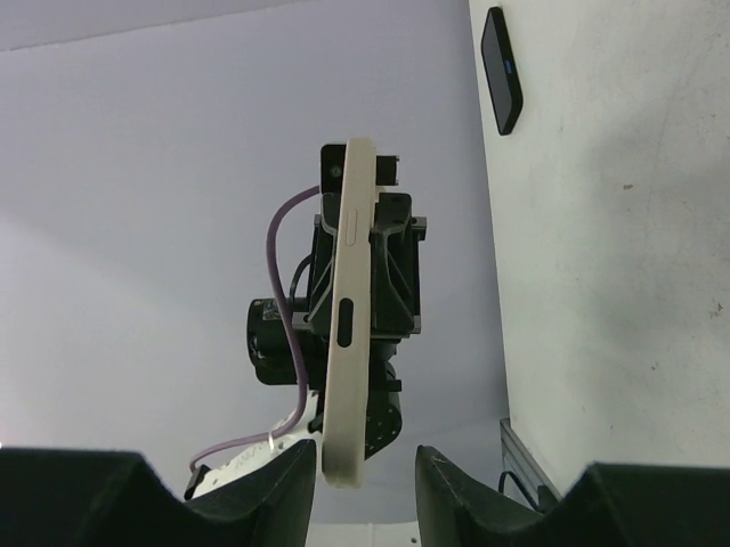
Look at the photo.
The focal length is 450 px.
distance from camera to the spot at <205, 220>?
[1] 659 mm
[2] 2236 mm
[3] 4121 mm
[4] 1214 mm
1
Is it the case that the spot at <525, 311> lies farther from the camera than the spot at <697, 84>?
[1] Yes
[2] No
1
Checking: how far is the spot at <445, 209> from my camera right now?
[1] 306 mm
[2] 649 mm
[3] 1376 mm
2
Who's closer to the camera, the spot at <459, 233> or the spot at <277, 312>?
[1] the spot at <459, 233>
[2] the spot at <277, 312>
2
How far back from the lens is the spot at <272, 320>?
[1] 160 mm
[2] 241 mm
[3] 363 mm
3
